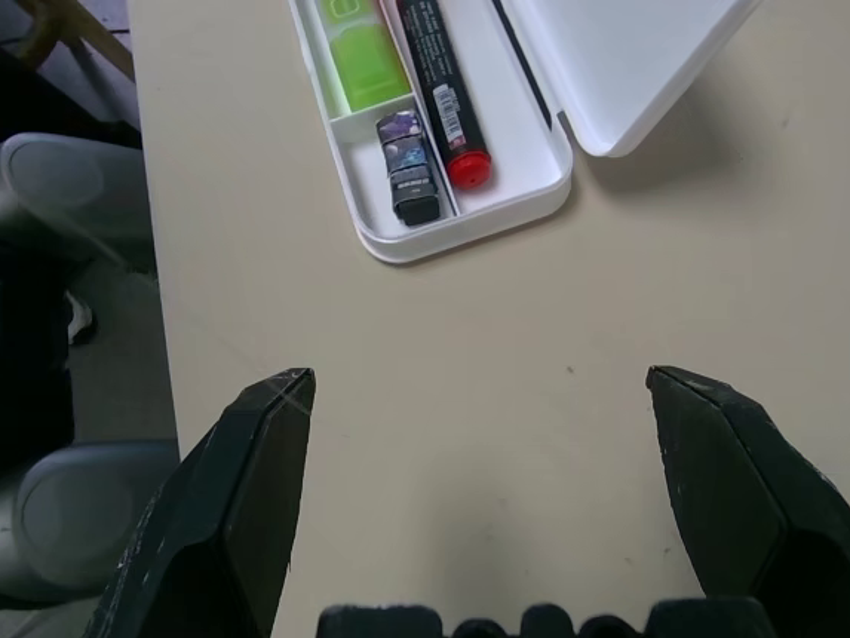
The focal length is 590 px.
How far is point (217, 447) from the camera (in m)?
0.090
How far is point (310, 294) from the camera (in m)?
0.227
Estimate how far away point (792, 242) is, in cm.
21.1
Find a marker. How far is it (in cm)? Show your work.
Position in the image: (456, 129)
Opposite edges: (425, 98), (464, 84)
Span in the image = √((464 − 425)² + (98 − 84)²) = 41 px
Actual span ≈ 1.6 cm
Distance = focal length × actual span / span in the image = 590 × 1.6 / 41 = 23.0 cm
